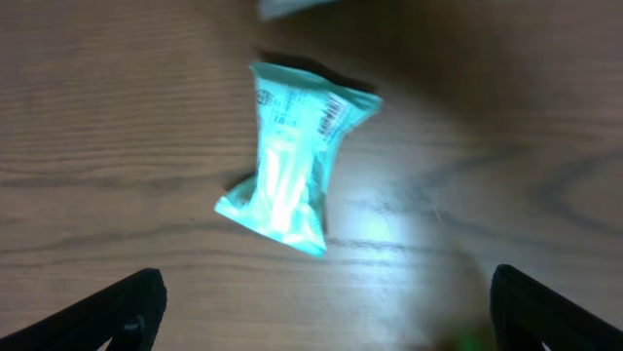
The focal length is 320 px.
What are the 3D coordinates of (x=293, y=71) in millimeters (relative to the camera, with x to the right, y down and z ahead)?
(-13, -69, 208)

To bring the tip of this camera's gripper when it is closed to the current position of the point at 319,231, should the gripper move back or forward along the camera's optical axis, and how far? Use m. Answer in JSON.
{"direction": "forward", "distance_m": 0.135}

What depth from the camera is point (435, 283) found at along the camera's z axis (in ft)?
0.81

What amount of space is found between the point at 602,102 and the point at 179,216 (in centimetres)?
31.9

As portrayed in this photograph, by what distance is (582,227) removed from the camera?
22.0 centimetres

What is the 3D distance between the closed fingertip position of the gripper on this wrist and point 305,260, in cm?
17.1

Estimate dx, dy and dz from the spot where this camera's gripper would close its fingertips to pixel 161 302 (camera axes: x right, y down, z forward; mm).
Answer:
(-47, 6, 2)

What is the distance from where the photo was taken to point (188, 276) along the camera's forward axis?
28.5 centimetres

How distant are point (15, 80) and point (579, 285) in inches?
18.83

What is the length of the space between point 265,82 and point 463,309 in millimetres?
229

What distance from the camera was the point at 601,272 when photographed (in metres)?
0.23

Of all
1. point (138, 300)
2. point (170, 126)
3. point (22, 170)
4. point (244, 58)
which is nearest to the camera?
point (138, 300)

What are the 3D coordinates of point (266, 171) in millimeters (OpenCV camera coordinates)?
(-31, -3, 207)

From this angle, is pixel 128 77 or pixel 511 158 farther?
pixel 128 77

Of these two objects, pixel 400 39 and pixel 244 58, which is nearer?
pixel 400 39

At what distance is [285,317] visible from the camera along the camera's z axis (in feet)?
0.91

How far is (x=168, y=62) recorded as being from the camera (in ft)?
0.79

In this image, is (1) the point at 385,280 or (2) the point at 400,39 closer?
(2) the point at 400,39

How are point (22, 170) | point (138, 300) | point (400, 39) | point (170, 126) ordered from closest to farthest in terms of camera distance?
1. point (138, 300)
2. point (400, 39)
3. point (170, 126)
4. point (22, 170)

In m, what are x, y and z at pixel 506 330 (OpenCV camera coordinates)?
(0.047, 0.037, 0.076)

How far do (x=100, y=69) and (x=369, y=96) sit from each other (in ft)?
0.70

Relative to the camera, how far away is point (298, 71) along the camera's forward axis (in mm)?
208

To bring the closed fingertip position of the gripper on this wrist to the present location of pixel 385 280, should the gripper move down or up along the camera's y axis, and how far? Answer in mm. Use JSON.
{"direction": "down", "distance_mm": 50}

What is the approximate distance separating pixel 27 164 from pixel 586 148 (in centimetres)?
44.8

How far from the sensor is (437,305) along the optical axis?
0.25 meters

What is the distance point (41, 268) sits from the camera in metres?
0.31

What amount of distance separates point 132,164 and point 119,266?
0.10 metres
